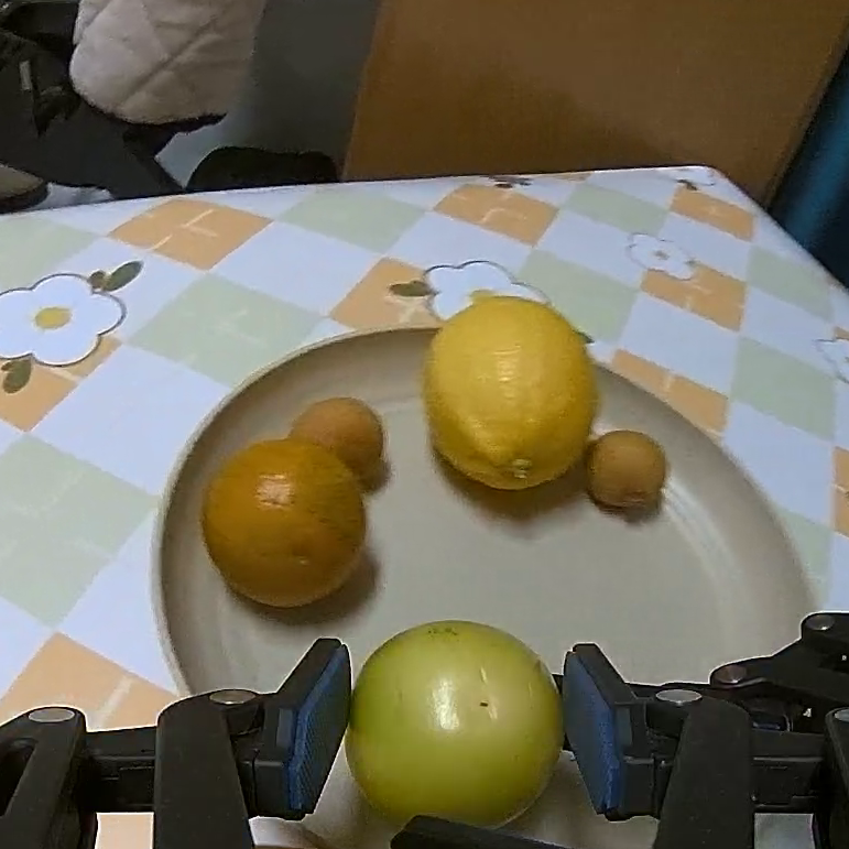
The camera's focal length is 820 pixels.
Is the lemon less broad than 25 millimetres? No.
Would carrying the beige plate at (583, 590) to the round green fruit at (457, 721) move it farther from the camera or closer to the camera? closer
Work out the camera-relative left/right, up/down and forward/back move that takes the round green fruit at (457, 721) to the spot where the lemon at (508, 390) is. [mm] Count right and down and forward as positive. +15, -67, +97
For moving the beige plate at (583, 590) to the lemon, state the direction in the image: up or down. up
Does the beige plate at (583, 590) need to be pushed right or left to be horizontally centred in the photo? left
